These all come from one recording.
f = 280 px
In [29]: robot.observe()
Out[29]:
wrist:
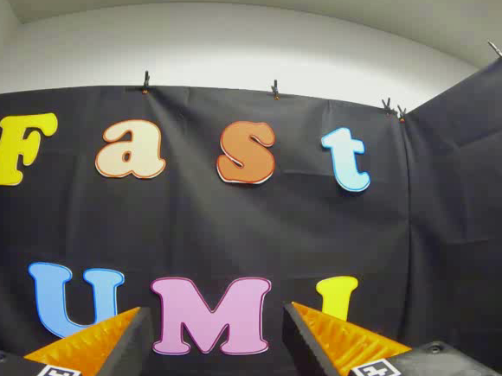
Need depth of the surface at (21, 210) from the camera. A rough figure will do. 664 millimeters.
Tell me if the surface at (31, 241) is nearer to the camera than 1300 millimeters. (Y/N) Y.
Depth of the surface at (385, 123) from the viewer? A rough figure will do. 1072 millimeters.
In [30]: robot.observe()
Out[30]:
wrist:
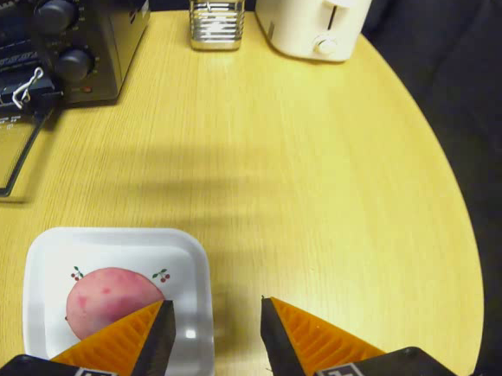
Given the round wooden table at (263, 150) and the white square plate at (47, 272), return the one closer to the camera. The white square plate.
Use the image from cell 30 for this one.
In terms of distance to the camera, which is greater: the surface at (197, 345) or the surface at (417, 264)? The surface at (417, 264).
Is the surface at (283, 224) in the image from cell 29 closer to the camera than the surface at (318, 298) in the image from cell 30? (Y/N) N.
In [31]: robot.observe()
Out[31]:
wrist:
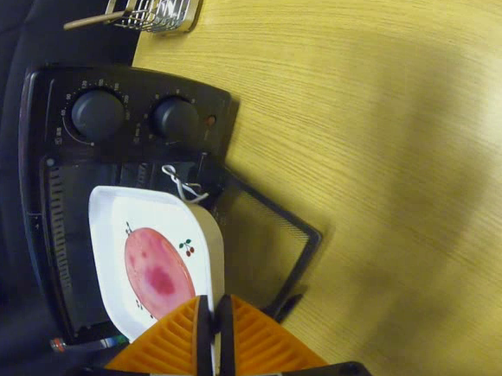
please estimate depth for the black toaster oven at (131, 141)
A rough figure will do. 184 millimeters.
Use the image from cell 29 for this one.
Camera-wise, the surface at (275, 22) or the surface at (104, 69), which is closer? The surface at (104, 69).
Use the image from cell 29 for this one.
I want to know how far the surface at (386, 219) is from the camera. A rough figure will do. 927 millimeters.
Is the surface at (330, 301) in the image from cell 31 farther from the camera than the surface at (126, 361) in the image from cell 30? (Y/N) Y.
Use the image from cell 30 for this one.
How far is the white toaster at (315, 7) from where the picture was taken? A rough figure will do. 264 millimeters.
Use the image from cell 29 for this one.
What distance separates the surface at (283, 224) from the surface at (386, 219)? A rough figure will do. 405 millimeters.
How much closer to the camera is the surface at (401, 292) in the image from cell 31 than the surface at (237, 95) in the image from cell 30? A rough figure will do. 105 millimeters.
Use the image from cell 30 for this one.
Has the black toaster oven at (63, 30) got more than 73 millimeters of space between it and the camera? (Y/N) Y.
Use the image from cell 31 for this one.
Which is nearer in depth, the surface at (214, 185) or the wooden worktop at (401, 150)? The wooden worktop at (401, 150).
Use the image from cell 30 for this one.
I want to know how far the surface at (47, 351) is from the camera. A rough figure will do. 144 millimeters.
